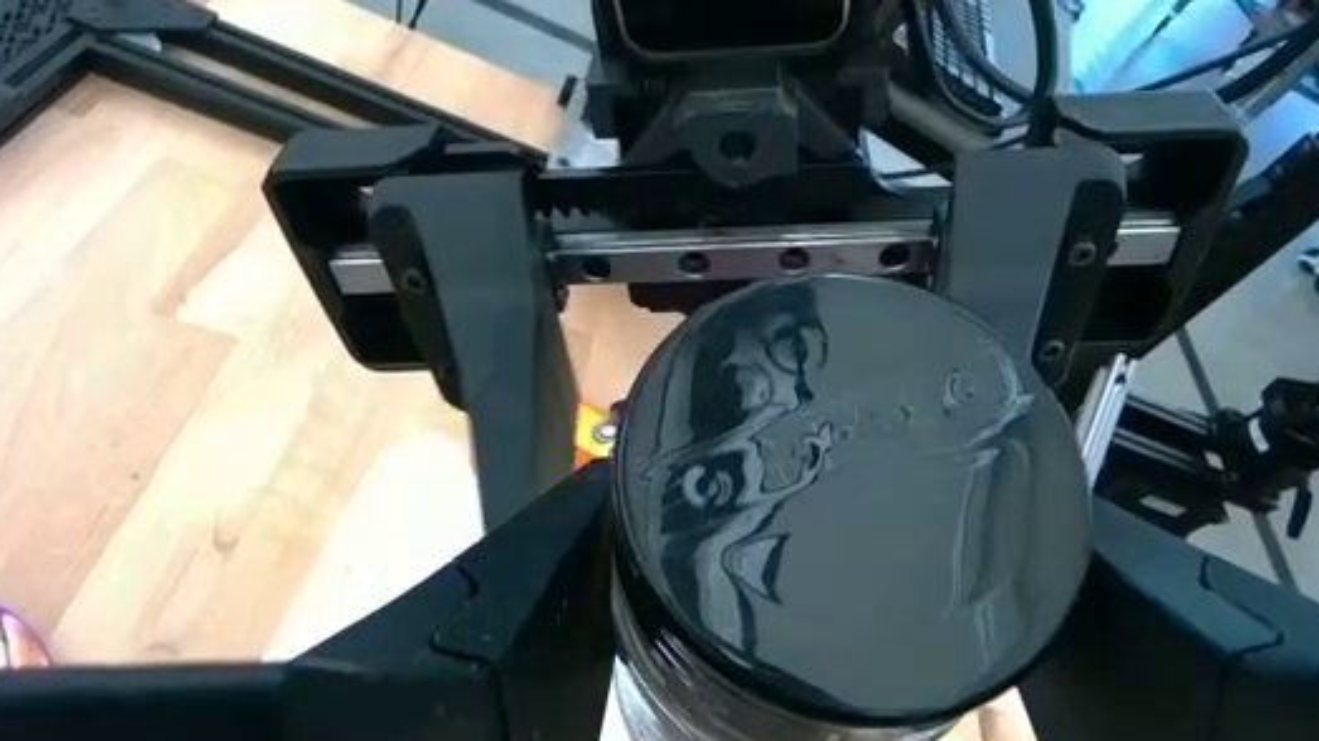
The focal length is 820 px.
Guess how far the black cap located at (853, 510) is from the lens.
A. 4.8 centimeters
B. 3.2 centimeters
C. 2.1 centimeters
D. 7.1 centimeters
D. 7.1 centimeters

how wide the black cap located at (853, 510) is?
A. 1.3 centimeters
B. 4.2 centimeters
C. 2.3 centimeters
B. 4.2 centimeters

